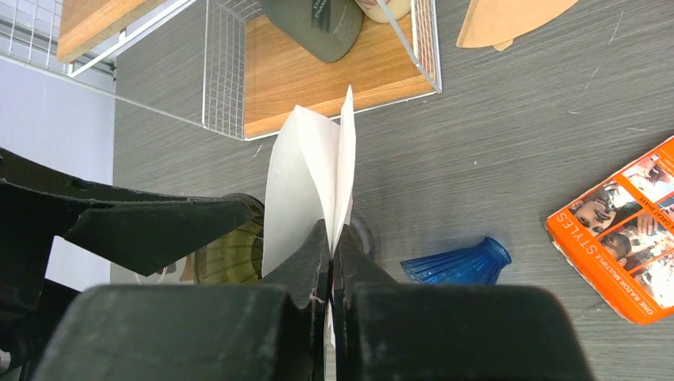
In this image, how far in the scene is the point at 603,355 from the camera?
283 millimetres

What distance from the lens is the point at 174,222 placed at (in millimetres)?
179

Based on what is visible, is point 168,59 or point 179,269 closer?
point 179,269

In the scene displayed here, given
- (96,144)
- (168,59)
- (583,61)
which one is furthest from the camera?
(96,144)

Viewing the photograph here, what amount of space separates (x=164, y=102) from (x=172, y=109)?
34 mm

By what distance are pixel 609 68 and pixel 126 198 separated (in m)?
0.387

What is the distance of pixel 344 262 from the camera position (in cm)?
9.7

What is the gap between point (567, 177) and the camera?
1.016 feet

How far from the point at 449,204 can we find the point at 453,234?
0.032 metres

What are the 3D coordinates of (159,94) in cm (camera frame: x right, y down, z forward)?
(-35.4, -19.3, 67.2)

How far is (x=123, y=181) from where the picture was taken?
70.8cm

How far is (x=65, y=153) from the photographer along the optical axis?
0.729 m

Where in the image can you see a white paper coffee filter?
(306, 175)

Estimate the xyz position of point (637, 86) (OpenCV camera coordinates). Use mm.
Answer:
(256, -90, 291)

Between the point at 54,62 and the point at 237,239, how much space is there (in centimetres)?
76.9

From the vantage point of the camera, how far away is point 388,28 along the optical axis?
1.340 ft

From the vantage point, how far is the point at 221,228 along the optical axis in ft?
0.642

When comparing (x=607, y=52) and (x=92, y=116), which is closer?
(x=607, y=52)
